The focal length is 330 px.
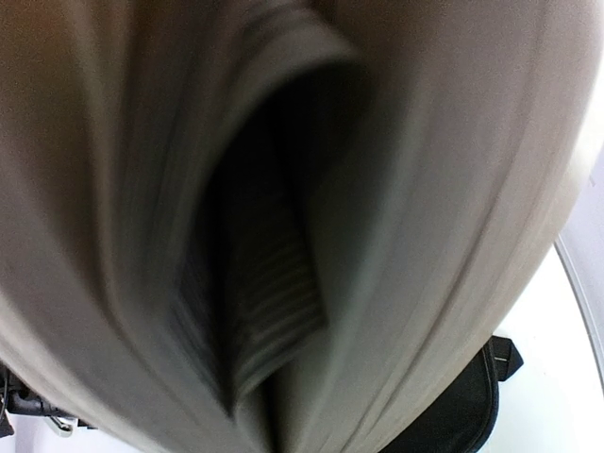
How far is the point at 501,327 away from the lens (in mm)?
338

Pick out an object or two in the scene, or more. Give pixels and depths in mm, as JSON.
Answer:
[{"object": "bag", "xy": [453, 415], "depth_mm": 230}]

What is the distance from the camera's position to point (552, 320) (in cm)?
31.7

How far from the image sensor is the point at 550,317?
32.0 cm

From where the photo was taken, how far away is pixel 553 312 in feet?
1.055

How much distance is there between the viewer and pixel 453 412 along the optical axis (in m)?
0.231

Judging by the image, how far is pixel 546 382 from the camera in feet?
0.922

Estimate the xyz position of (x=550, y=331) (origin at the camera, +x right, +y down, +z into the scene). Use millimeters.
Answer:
(326, 133, 311)

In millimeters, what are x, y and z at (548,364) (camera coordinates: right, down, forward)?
(313, 169, 291)

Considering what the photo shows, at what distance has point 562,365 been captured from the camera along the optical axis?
28.3cm

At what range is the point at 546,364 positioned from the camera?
0.292m

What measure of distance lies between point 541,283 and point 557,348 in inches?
3.61
